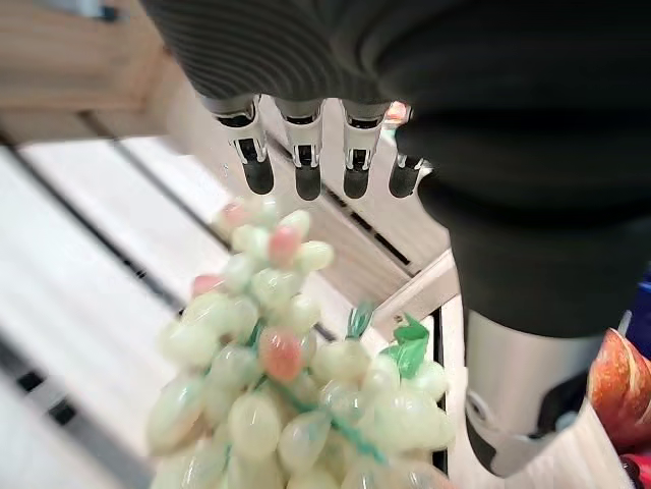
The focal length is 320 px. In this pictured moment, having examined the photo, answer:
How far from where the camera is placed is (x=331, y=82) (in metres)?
0.078

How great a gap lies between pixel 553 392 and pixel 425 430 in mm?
71

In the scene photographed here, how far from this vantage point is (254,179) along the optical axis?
0.499 ft

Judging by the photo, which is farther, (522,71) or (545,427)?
(545,427)

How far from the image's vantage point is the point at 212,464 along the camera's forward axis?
0.384 ft

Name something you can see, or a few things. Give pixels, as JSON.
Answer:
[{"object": "green leaf", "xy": [407, 350]}]

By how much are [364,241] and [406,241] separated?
4.1cm

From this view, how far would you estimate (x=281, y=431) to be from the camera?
11.9 cm

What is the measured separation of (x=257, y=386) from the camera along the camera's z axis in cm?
12.8

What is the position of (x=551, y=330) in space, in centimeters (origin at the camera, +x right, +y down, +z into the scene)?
(3.9, 1.2, 5.8)

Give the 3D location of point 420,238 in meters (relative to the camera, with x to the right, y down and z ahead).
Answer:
(0.083, -0.023, 0.298)

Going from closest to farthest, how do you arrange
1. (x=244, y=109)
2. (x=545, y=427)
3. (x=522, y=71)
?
1. (x=522, y=71)
2. (x=545, y=427)
3. (x=244, y=109)

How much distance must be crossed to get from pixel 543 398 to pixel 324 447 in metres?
0.089

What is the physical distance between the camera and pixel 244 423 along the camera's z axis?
0.116 m

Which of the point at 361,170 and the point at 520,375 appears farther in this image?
the point at 361,170

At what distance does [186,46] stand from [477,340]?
8.8cm

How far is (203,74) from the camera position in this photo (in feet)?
0.255

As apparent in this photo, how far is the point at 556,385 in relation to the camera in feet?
0.205
